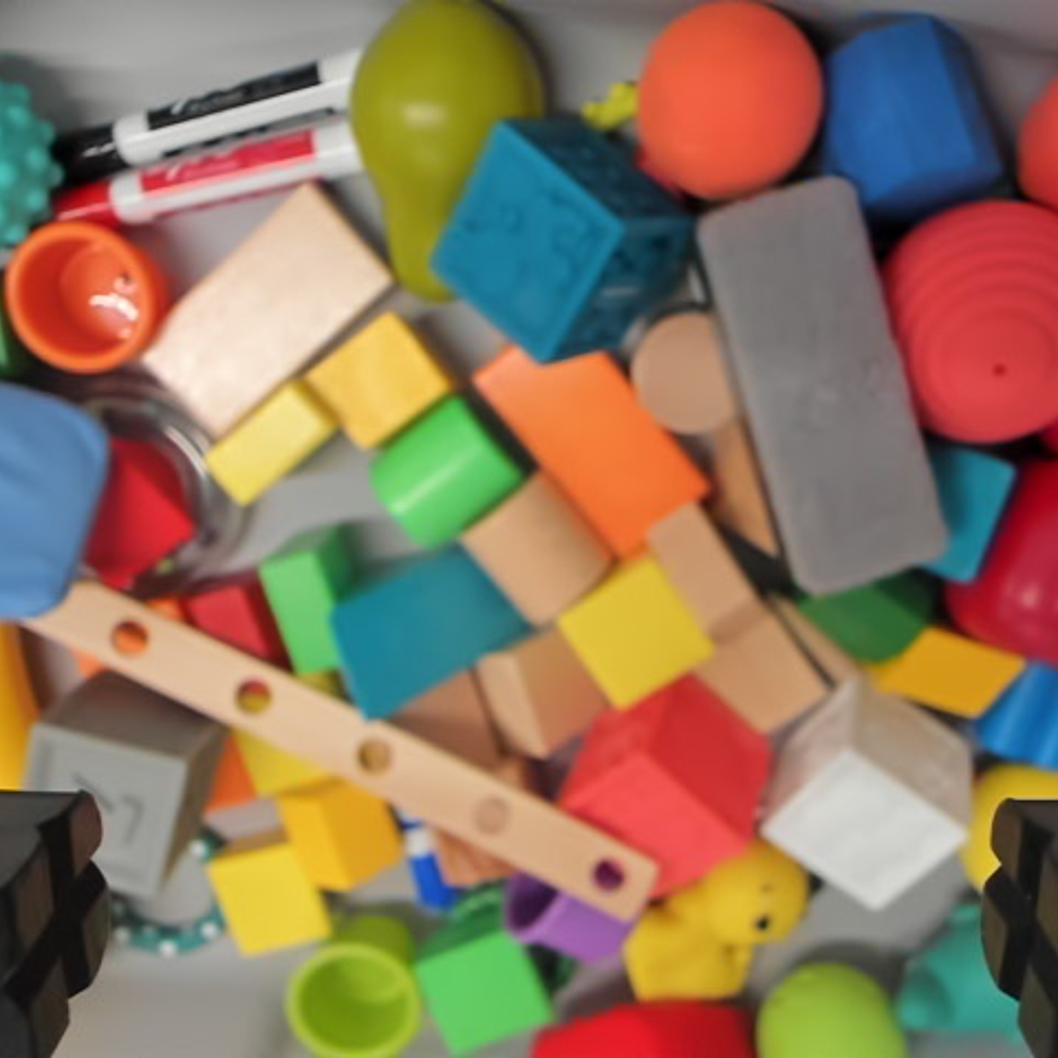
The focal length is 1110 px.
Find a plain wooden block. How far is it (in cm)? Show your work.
Location: (303, 274)
Edge pixels: (177, 395), (352, 230)
Apparent size = √((352 - 177)² + (395 - 230)²) = 241 px
Actual size ≈ 8.9 cm
Distance from the camera = focal length · actual size / apparent size = 1110 · 8.9 / 241 = 41.0 cm
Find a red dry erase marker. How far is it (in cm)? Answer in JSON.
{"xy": [322, 153], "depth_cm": 40.0}
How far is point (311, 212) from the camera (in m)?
0.401
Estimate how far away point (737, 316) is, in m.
0.358
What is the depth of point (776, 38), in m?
0.346
